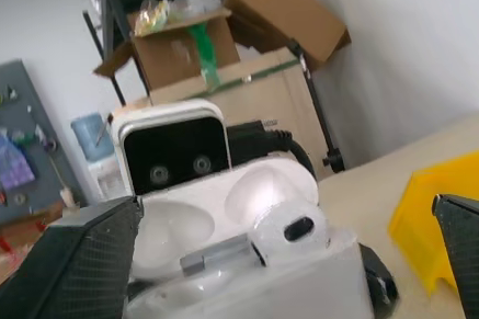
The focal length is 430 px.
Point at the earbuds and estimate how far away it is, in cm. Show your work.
Location: (288, 232)
Opposite edges: (254, 243), (324, 217)
Span in pixels = √((324 - 254)² + (243 - 217)²) = 75 px
True span ≈ 1.7 cm
Depth = focal length · true span / span in pixels = 430 · 1.7 / 75 = 9.7 cm
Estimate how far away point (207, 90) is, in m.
1.02
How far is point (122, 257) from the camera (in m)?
0.09
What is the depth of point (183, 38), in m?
1.04
